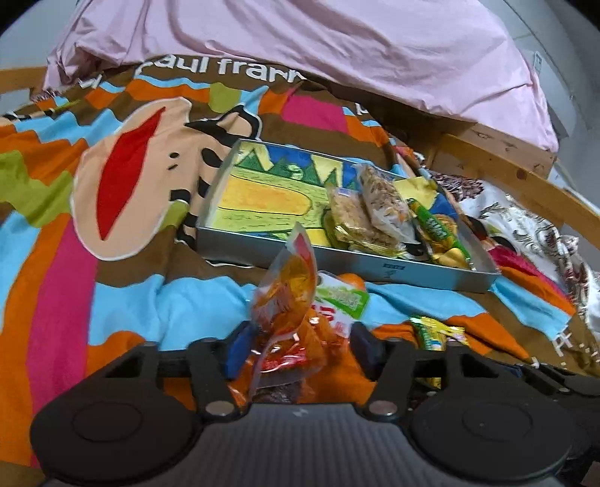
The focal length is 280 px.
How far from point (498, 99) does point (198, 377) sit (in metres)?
0.901

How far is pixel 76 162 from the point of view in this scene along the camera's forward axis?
0.221m

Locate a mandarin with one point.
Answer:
(350, 279)

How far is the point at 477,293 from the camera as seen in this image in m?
0.287

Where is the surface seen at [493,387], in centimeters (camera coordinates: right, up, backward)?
(5.3, -3.6, -5.8)

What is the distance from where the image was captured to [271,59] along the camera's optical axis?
517 millimetres

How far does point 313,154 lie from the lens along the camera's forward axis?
1.388 ft

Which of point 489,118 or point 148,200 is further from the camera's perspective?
point 489,118

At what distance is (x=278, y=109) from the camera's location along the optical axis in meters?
0.459

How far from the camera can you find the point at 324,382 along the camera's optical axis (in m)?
0.150

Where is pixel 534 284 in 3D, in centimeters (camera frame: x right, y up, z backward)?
(29.8, -3.1, -26.2)

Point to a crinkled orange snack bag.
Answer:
(288, 295)

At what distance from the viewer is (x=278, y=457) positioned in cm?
4.5

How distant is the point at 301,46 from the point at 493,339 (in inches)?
26.93

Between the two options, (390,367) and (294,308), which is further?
(294,308)

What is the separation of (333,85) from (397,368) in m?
0.701

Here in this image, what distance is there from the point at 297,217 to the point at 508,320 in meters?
0.278

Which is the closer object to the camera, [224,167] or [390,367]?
[390,367]

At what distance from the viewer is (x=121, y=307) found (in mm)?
148
